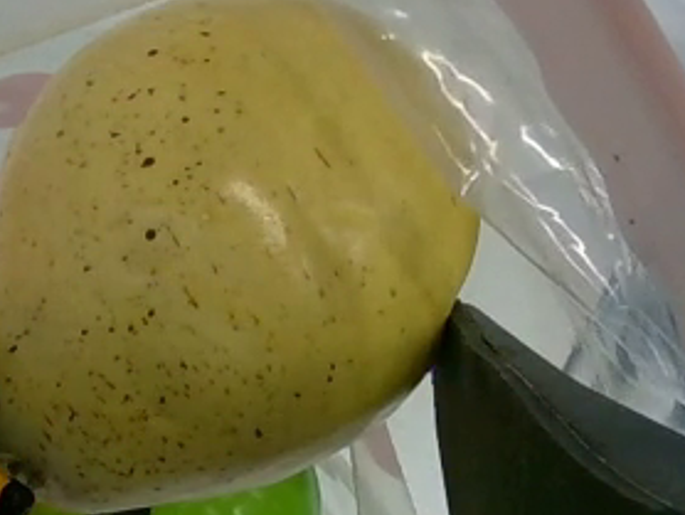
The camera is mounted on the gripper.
Operator: What's the distance from my viewpoint to the spot at pixel <65, 156>? Round it.
Robot: It's about 0.12 m away.
Operator: Give me the depth of the spot at pixel <627, 388>. Round it.
Robot: Looks like 0.40 m.
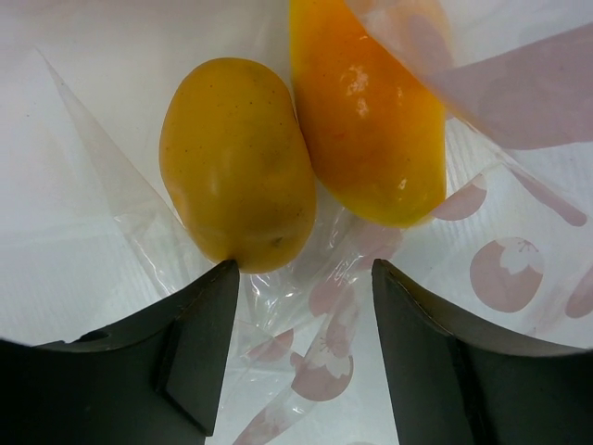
Operator: What's the distance from my viewpoint to the spot at pixel <258, 209>? Round it.
Robot: It's about 0.13 m away.
Operator: Give me the depth of the spot at pixel <63, 146>. Round it.
Robot: Looks like 0.19 m.
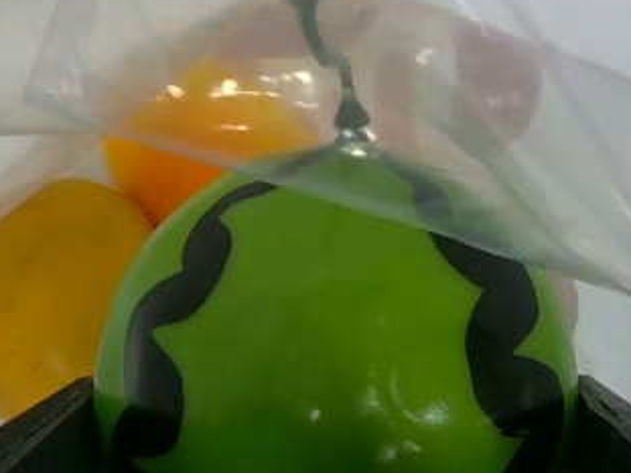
Operator: What's the distance from my viewpoint to the spot at pixel <358, 238>? Round it.
Robot: It's about 0.11 m away.
Operator: Give me the depth of the spot at pixel <63, 439>. Round it.
Robot: Looks like 0.12 m.
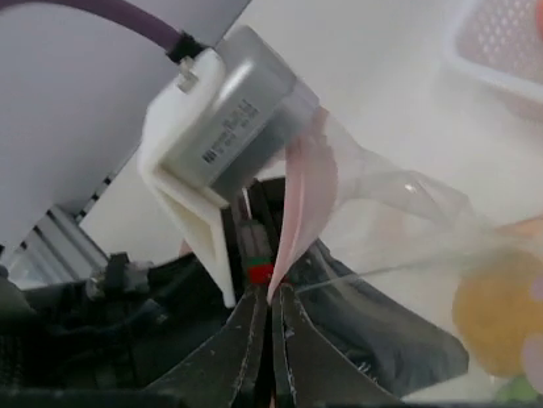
Operator: What's the distance from my viewpoint to the spot at pixel <426, 66>? Round it.
Robot: It's about 0.56 m away.
Operator: Give me the depth of the spot at pixel <108, 149>. Round it.
Robot: Looks like 0.80 m.
